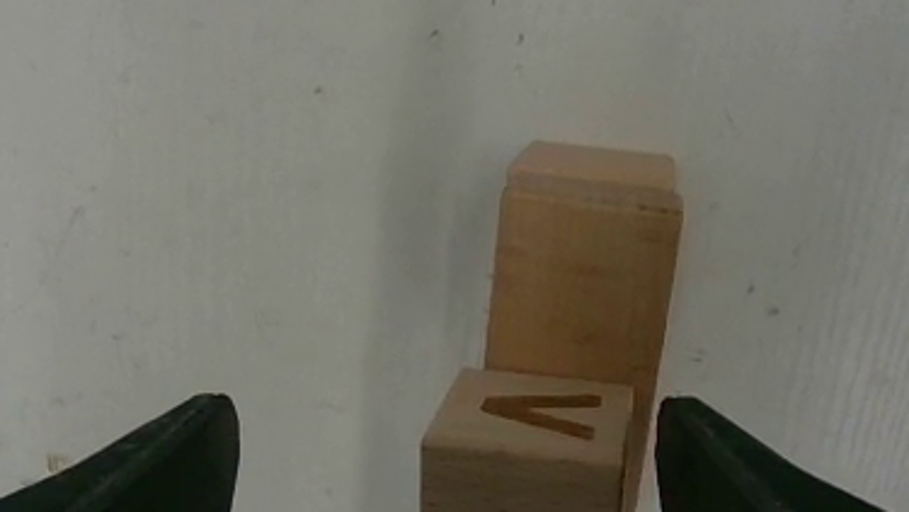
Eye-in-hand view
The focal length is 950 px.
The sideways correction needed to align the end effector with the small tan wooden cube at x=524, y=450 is 13mm to the right.
